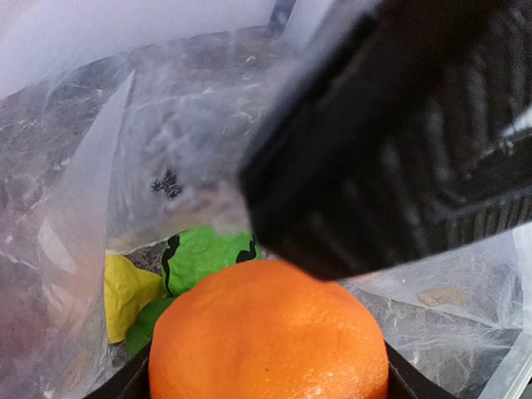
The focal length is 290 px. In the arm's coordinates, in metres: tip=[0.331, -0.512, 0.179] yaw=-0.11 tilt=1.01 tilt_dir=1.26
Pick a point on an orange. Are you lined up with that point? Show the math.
Orange: pixel (261, 330)
Spot straight below the gripper: (265, 351)
Error right in the picture ≈ -0.012 m
Error up in the picture ≈ 0.004 m
Picture right, in the arm's axes = (cos(yaw), sin(yaw)) = (cos(-0.11), sin(-0.11)) = (0.994, -0.110)
Picture up, in the arm's axes = (-sin(yaw), cos(yaw)) = (0.110, 0.994)
Move = error right × picture right + error up × picture up = -0.012 × (0.994, -0.110) + 0.004 × (0.110, 0.994) = (-0.011, 0.005) m
Goal = tip + move = (0.331, -0.512) + (-0.011, 0.005) = (0.320, -0.507) m
Length of the move = √((-0.011)² + 0.005²) = 0.012 m
Lined up (within 0.02 m)? 0.012 < 0.02, so yes
